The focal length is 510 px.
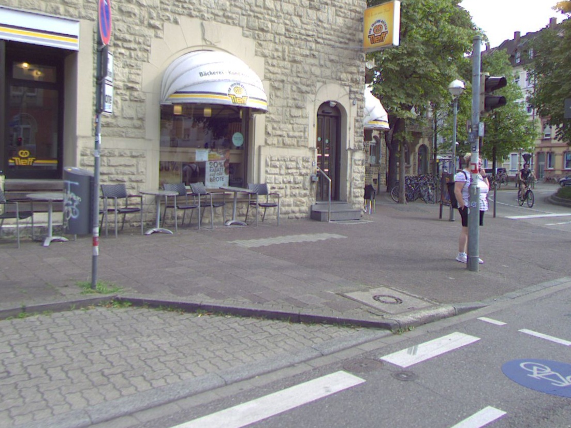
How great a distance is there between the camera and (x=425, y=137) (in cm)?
4476

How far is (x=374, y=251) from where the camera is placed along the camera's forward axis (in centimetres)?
845

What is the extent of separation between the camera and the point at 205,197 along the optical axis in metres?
10.4

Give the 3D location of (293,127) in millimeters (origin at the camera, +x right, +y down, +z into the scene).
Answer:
(182, -1933, 11790)

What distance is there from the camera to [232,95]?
368 inches

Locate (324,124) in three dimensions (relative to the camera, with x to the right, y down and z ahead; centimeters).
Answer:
(118, -260, 1550)

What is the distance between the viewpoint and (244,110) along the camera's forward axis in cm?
1145

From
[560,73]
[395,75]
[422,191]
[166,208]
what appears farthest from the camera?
[560,73]

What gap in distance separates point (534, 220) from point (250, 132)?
9.37 m

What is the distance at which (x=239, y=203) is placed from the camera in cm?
1096

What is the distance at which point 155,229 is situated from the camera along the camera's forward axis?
908 cm

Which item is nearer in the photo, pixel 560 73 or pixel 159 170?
pixel 159 170

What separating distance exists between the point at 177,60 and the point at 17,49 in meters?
2.87

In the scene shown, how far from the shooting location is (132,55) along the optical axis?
9.24 m

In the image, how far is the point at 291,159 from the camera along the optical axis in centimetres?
1178

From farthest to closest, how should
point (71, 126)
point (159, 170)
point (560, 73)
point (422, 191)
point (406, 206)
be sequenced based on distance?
point (560, 73), point (422, 191), point (406, 206), point (159, 170), point (71, 126)

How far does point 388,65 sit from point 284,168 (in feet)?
26.5

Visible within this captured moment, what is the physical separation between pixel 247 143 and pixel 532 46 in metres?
25.2

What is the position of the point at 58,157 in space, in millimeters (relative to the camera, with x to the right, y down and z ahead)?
(-4290, -1021, 9363)

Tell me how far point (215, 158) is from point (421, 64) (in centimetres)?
996

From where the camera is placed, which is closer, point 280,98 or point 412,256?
point 412,256

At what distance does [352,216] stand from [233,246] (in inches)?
198

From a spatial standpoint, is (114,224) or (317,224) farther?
(317,224)
